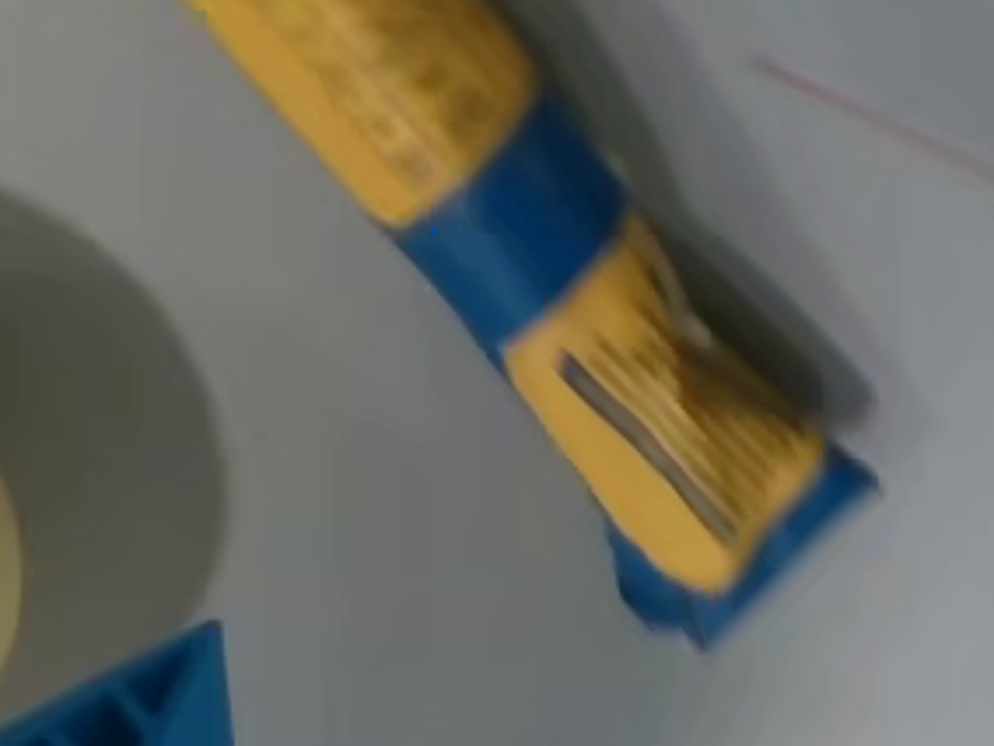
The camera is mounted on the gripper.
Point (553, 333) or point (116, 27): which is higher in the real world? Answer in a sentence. It's point (553, 333).
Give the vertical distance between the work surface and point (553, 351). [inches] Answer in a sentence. Its height is 1.3 inches.
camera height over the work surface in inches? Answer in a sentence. It's 12.7 inches up.
